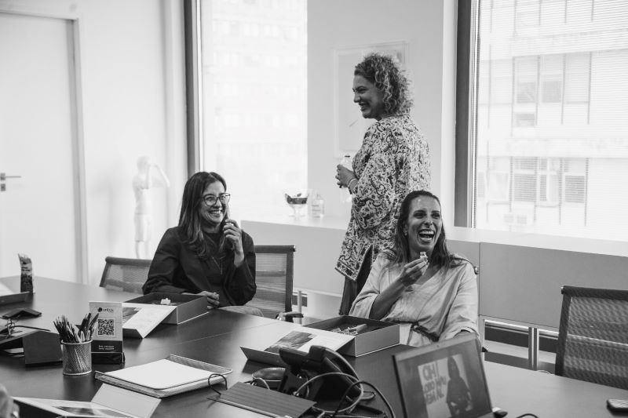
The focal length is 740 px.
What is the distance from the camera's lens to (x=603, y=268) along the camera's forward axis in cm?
362

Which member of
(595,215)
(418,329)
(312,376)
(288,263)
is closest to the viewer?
(312,376)

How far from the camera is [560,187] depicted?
4.42m

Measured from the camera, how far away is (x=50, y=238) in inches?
225

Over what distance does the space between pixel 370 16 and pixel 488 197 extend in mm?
1449

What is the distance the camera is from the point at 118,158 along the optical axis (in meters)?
6.06

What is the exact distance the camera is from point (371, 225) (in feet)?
11.3

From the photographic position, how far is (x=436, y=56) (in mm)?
4691

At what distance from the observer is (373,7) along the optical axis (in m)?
4.97

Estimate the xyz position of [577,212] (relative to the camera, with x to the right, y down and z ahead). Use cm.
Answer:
(156, 2, 437)

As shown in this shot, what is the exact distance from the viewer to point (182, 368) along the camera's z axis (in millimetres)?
2084

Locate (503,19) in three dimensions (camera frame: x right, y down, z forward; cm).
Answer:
(118, -118, 459)

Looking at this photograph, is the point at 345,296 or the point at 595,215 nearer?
the point at 345,296

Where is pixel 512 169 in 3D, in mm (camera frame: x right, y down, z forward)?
(1243, -250, 4609)

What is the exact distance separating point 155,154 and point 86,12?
4.24 feet

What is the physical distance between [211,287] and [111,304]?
3.47 feet

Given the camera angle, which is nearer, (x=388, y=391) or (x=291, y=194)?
(x=388, y=391)

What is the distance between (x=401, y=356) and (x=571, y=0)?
3381mm

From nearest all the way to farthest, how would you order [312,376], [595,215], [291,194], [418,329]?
[312,376]
[418,329]
[595,215]
[291,194]

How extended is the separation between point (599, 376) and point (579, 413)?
0.67m

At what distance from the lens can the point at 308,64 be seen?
17.7 ft

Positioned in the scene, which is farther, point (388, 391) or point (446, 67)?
point (446, 67)

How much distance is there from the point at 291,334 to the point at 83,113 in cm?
406
